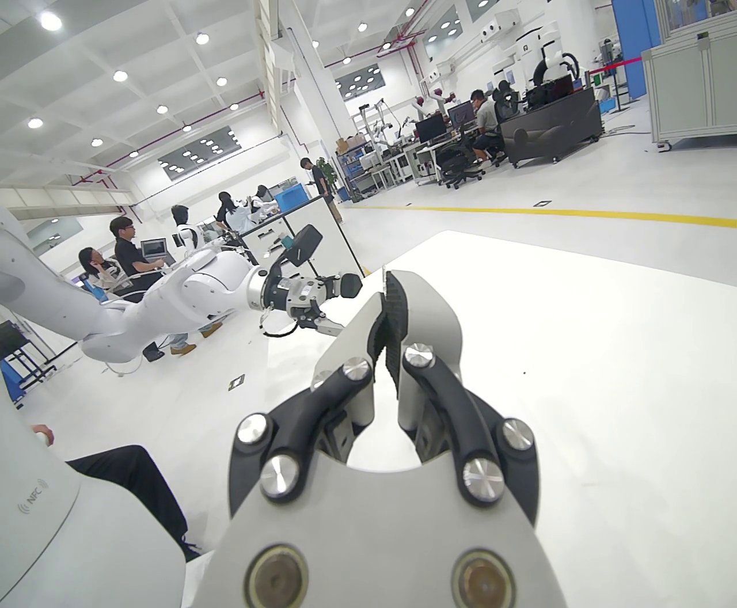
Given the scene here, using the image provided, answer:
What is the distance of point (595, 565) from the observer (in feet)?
0.528

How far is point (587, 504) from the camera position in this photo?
19.3 centimetres

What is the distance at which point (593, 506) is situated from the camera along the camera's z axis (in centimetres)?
19.0

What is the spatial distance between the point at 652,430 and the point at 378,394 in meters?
0.294

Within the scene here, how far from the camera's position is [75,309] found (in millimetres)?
452

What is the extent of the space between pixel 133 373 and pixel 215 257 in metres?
4.677

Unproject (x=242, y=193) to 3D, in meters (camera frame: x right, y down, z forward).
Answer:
(-3.200, -2.310, 6.702)

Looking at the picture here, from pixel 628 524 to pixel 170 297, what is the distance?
629mm

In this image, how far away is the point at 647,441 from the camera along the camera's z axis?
0.676 feet

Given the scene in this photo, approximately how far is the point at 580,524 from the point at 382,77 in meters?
8.559

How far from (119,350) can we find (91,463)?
0.785 m

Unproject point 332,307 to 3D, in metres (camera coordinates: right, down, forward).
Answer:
(-0.105, 0.054, 0.745)

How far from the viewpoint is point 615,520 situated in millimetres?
177

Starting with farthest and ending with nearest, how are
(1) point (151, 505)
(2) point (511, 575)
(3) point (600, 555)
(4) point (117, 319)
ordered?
(1) point (151, 505), (4) point (117, 319), (3) point (600, 555), (2) point (511, 575)

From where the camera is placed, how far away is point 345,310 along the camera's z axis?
69.4 centimetres

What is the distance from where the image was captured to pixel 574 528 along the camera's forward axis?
18.5 cm

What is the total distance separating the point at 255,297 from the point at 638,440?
50.6cm

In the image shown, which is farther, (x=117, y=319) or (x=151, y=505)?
(x=151, y=505)

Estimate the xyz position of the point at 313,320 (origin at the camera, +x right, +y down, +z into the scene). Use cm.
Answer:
(-9.8, 5.7, 46.4)

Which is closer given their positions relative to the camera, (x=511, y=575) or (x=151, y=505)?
(x=511, y=575)

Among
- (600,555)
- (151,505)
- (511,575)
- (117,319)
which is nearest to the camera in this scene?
(511,575)

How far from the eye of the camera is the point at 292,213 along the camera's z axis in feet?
7.124
